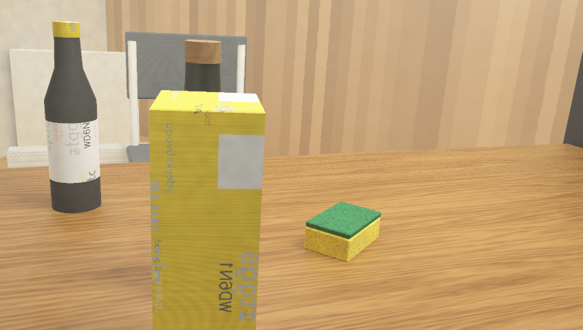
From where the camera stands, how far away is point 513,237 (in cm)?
66.3

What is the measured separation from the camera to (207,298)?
0.331 m

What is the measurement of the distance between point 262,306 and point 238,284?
152 mm

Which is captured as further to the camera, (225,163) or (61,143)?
(61,143)

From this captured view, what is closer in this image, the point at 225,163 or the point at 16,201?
the point at 225,163

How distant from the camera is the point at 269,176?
846 mm

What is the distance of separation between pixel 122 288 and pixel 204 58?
0.760 ft

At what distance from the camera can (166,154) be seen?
0.301 metres

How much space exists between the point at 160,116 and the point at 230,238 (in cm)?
8.6

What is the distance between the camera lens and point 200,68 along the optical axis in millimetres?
422

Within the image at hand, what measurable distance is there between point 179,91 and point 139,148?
1517 millimetres

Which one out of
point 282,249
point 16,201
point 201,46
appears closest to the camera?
point 201,46

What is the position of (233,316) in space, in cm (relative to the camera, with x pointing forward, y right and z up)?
(33.8, -3.8, -9.8)

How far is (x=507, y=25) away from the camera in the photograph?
2683 mm

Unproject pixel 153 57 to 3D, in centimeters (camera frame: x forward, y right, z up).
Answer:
(178.5, -47.3, 36.9)

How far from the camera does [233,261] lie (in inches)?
12.85

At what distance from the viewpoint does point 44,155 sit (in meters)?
1.821
